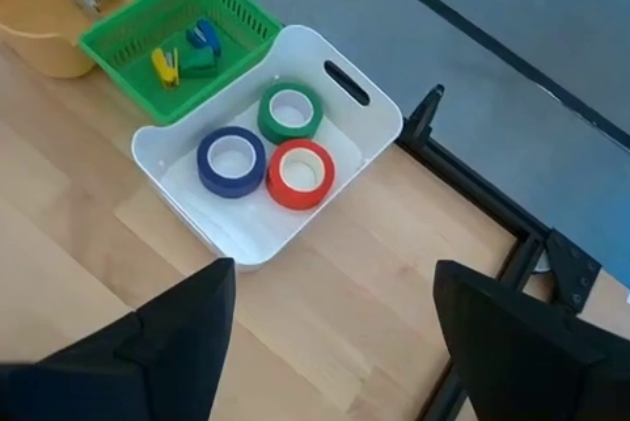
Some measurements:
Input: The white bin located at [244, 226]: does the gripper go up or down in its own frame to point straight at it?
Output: down
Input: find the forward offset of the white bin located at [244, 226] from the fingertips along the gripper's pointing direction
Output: around 0.258 metres
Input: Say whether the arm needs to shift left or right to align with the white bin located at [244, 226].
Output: left
